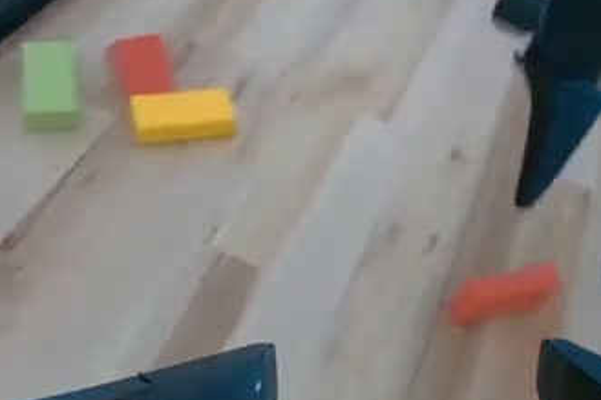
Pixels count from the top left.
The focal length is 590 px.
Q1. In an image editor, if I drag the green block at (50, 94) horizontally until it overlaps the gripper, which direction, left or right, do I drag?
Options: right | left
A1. right

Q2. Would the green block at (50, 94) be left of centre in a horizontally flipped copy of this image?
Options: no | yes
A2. no

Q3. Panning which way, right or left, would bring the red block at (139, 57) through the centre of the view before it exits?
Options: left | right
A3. left

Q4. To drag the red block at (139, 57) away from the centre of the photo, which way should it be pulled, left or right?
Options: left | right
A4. left

